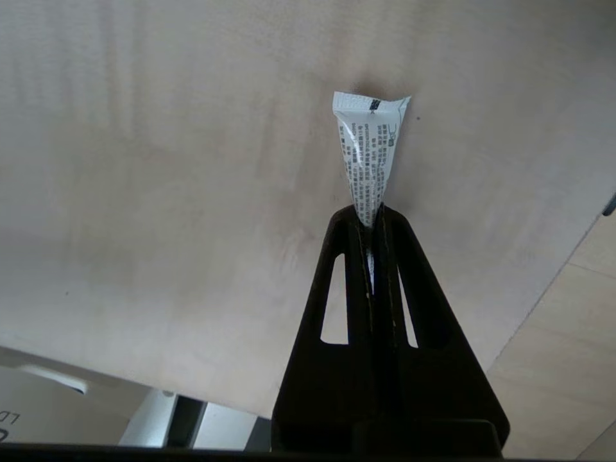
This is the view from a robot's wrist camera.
The spot at (466, 304) — depth (meters)? -> about 0.14 m
Figure out whether the spot at (609, 264) or the spot at (552, 97) is nearer the camera. -> the spot at (552, 97)
What is the distance between the camera and the spot at (216, 51) (meters)? -> about 0.10 m
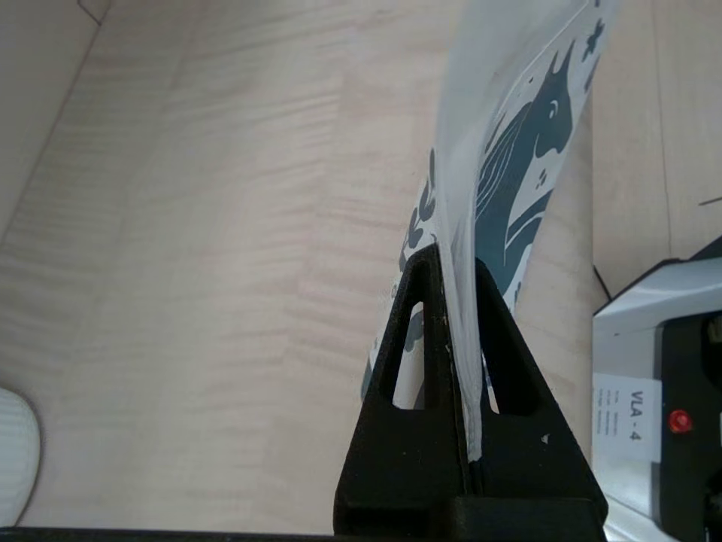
The spot at (676, 266) — depth (meters)? -> about 0.61 m
Figure out whether the spot at (159, 494) or the spot at (438, 69) is nearer the camera. -> the spot at (159, 494)
What is the distance between the camera and the spot at (279, 329) (meters)? -> about 0.23 m
